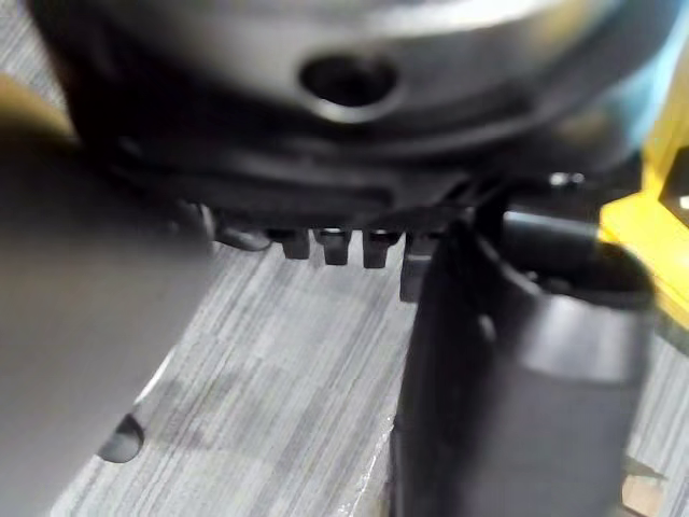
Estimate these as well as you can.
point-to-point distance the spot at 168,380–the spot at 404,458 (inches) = 25.4
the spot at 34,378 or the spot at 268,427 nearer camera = spot at 34,378
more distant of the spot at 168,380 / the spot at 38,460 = spot at 168,380
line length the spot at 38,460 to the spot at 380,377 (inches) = 24.9
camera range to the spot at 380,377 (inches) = 26.0
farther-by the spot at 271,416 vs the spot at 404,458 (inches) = 21.7
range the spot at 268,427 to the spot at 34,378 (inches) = 24.7
